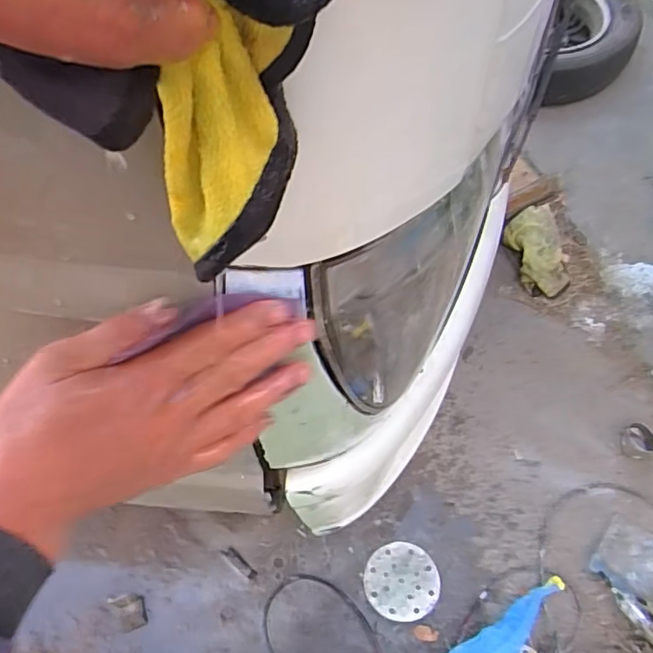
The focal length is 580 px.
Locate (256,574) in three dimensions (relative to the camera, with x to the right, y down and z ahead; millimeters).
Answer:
(-137, 483, 1123)

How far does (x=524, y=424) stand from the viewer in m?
1.243

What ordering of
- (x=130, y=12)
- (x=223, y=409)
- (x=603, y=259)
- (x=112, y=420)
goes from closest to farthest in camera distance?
(x=130, y=12) → (x=112, y=420) → (x=223, y=409) → (x=603, y=259)

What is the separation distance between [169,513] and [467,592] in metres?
0.609

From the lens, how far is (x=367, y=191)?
0.307m

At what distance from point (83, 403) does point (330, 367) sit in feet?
0.561

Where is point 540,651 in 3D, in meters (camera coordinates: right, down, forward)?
(0.382, 0.579, 1.027)

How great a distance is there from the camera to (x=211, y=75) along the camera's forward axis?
0.187m

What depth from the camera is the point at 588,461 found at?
1.192 meters

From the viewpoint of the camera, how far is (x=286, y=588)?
1.113 metres

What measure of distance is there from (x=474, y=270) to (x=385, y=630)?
27.77 inches

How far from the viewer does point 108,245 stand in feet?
1.010

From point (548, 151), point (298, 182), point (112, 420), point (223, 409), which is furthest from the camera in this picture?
point (548, 151)

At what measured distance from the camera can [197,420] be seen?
341 millimetres

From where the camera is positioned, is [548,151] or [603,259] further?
[548,151]

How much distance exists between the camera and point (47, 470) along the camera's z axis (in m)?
0.304

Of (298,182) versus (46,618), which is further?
(46,618)

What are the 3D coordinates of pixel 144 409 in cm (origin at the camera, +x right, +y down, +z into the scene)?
(-10.1, 4.6, 32.1)

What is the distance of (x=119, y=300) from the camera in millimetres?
347

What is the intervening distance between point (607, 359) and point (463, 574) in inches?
22.78

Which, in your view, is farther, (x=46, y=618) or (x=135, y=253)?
(x=46, y=618)

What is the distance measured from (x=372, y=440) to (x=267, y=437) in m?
0.199

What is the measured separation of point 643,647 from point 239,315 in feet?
3.488
